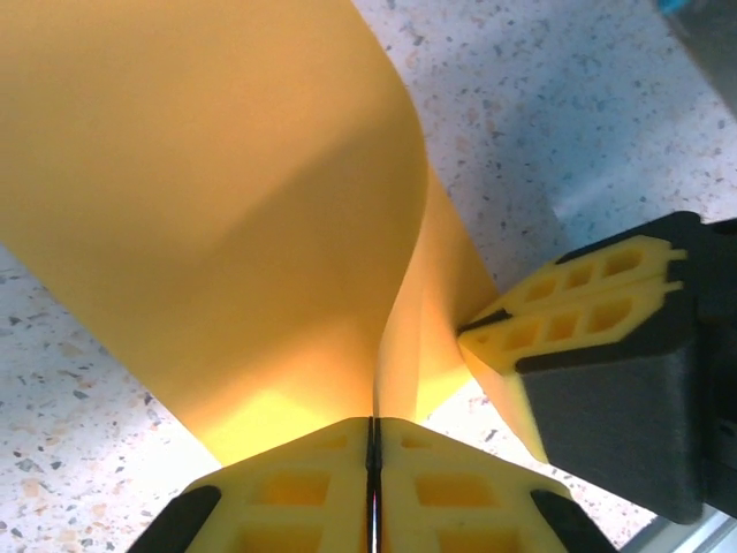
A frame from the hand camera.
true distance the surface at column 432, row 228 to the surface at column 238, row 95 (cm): 6.5
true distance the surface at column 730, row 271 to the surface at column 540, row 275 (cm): 5.2
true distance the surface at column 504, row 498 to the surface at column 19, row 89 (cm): 12.1
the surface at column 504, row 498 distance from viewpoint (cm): 6.0
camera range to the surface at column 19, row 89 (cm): 9.5
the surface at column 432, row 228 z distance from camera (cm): 13.6
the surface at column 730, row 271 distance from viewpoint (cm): 8.7
